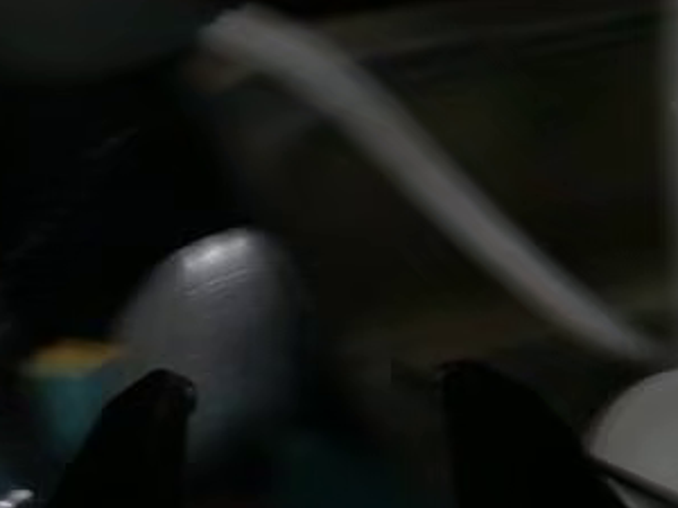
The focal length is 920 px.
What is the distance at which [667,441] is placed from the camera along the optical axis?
1.506ft

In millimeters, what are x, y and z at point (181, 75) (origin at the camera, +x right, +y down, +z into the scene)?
(-57, -64, 329)

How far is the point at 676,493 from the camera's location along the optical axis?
44.4cm

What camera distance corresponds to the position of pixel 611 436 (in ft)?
1.50

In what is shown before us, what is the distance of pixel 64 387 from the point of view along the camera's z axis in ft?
0.65

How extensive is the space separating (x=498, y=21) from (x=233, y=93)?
0.412ft

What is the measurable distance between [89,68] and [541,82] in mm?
210

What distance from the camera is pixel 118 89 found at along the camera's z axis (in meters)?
0.32

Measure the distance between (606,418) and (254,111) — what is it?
9.58 inches

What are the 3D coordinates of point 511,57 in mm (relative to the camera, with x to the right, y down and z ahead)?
(73, -85, 408)

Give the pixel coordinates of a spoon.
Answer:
(213,330)

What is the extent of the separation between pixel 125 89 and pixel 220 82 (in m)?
0.04

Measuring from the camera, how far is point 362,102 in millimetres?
372

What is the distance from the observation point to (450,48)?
0.39m

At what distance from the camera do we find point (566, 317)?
368mm
